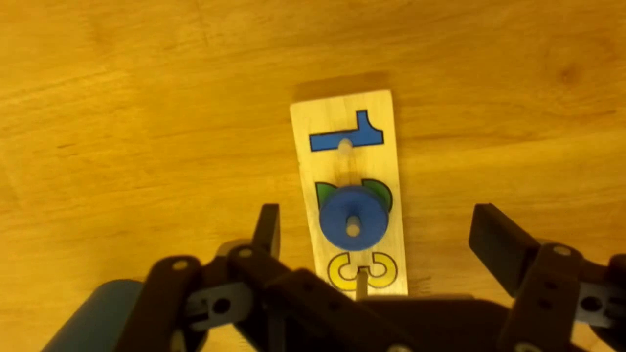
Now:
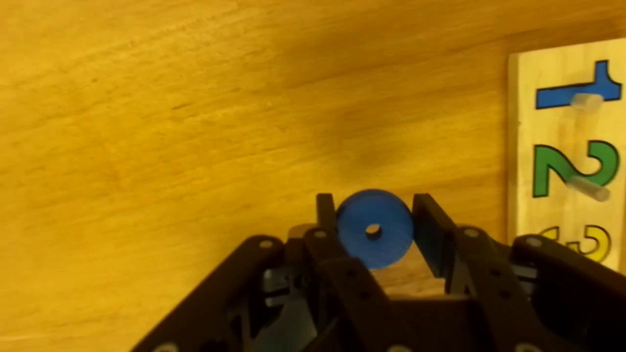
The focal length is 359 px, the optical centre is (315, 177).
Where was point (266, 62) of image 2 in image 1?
[132, 116]
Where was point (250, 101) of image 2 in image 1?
[121, 146]
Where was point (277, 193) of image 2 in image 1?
[146, 224]
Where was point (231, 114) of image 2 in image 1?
[105, 156]
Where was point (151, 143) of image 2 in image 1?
[42, 173]
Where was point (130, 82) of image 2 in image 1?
[23, 122]
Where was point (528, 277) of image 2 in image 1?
on the gripper
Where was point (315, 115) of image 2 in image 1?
[174, 162]
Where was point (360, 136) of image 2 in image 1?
[212, 183]
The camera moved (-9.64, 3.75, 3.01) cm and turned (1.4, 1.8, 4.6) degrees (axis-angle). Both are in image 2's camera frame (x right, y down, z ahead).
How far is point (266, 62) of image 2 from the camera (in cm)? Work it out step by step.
Match in image 1: (132, 116)
Lens distortion: small
Corrected for the turn = (132, 116) rotated by (-1.4, -1.8, -4.6) degrees = (114, 140)
Shift in x = 114 − 266 = -152 px
Pixels from centre = 114 − 315 = -201 px
Depth = (focal length × move right − pixels from centre × move ahead) ÷ shift = (359 × (-9.64) − (-201) × 3.01) ÷ (-152) = (-3460.76 − (-605.01)) ÷ (-152) = -2855.75 ÷ (-152) = 18.8 cm
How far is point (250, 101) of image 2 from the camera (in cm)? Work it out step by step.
Match in image 1: (121, 146)
Lens distortion: small
Corrected for the turn = (121, 146) rotated by (-1.4, -1.8, -4.6) degrees = (105, 171)
Shift in x = 105 − 250 = -145 px
Pixels from centre = 105 − 315 = -210 px
Depth = (focal length × move right − pixels from centre × move ahead) ÷ shift = (359 × (-9.64) − (-210) × 3.01) ÷ (-145) = (-3460.76 − (-632.1)) ÷ (-145) = -2828.66 ÷ (-145) = 19.5 cm
